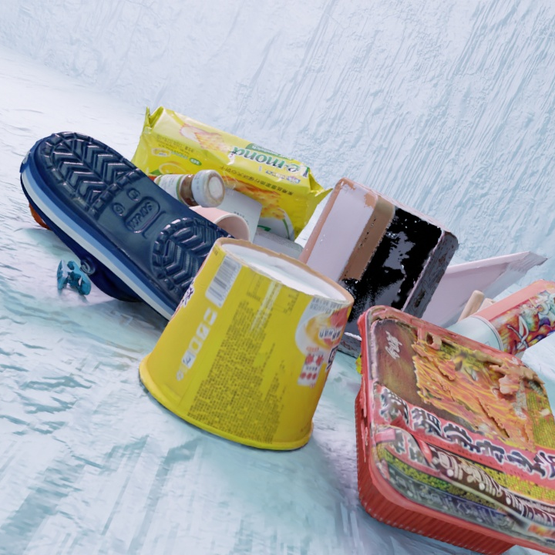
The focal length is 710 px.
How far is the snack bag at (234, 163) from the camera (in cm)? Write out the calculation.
Endpoints: (142, 131), (314, 211)
Actual span ≈ 24.0 cm
Apparent span = √((314 - 142)² + (211 - 131)²) = 190 px
Distance from the camera = focal length × actual span / apparent span = 710 × 24.0 / 190 = 89.7 cm
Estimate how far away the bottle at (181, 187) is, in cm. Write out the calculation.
Endpoints: (22, 180), (243, 218)
Actual span ≈ 21.4 cm
Apparent span = √((243 - 22)² + (218 - 180)²) = 224 px
Distance from the camera = focal length × actual span / apparent span = 710 × 21.4 / 224 = 67.8 cm
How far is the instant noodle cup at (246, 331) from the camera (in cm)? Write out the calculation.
Endpoints: (281, 253), (213, 434)
Actual span ≈ 14.1 cm
Apparent span = √((281 - 213)² + (434 - 253)²) = 193 px
Distance from the camera = focal length × actual span / apparent span = 710 × 14.1 / 193 = 51.9 cm
